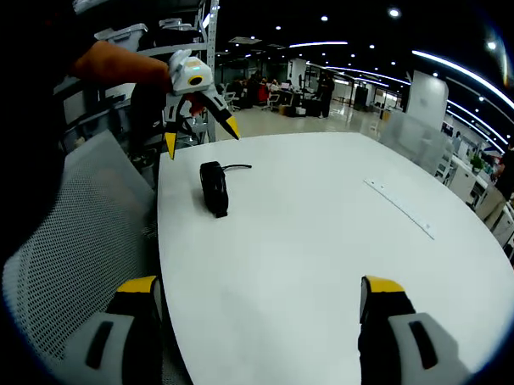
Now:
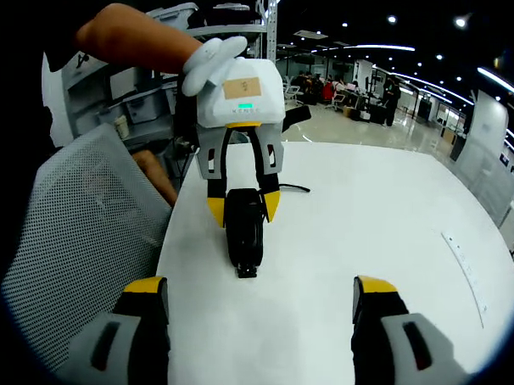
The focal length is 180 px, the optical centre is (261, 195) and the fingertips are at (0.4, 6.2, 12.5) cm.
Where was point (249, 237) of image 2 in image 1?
[219, 185]
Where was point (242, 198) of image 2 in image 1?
[210, 168]
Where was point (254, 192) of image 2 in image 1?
[217, 162]
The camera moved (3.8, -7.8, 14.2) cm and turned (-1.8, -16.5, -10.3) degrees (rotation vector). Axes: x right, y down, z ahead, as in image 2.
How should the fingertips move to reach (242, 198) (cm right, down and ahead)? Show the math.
Match in image 1: (210, 168)
Lens distortion: too large to triangulate
Estimated depth ≈ 20.9 cm
Right of the camera = (x − centre x) × depth ÷ focal length = (242 − 261) × 20.9 ÷ 180 = -2.2 cm
Down from the camera = (y − centre y) × depth ÷ focal length = (198 − 195) × 20.9 ÷ 180 = 0.3 cm
Offset = (right, down, depth) − fingertips = (-2.2, 0.3, 20.9) − (0.4, 6.2, 12.5) = (-2.6, -5.9, 8.4) cm
If I closed now, would that point be between the fingertips? no
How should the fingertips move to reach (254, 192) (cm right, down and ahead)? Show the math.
Match in image 1: (217, 162)
Lens distortion: small
Corrected for the turn = (217, 162) rotated by (1.8, 16.5, 10.3) degrees = (276, 154)
Parallax in y = 154 − 192 = -38 px
Pixels from centre = 154 − 195 = -41 px
Depth = (focal length × move down − pixels from centre × move ahead) ÷ parallax = (180 × (-7.8) − (-41) × 14.2) ÷ (-38) = (-1404 − (-582.2)) ÷ (-38) = -821.8 ÷ (-38) = 21.6 cm
Right of the camera = (x − centre x) × depth ÷ focal length = (254 − 261) × 21.6 ÷ 180 = -0.8 cm
Down from the camera = (y − centre y) × depth ÷ focal length = (192 − 195) × 21.6 ÷ 180 = -0.4 cm
Offset = (right, down, depth) − fingertips = (-0.8, -0.4, 21.6) − (0.4, 6.2, 12.5) = (-1.2, -6.6, 9.1) cm
If I closed now, would that point be between the fingertips? no
